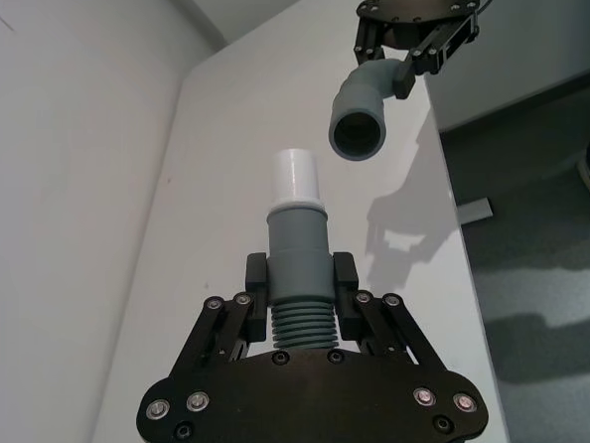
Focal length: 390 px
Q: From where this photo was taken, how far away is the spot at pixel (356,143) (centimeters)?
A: 22.3
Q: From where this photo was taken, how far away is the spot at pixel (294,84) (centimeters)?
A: 59.5
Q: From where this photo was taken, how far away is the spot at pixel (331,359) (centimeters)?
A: 11.9
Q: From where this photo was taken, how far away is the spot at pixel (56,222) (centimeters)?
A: 50.7
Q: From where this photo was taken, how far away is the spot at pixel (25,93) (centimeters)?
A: 51.7
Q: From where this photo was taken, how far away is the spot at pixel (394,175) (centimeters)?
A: 42.0
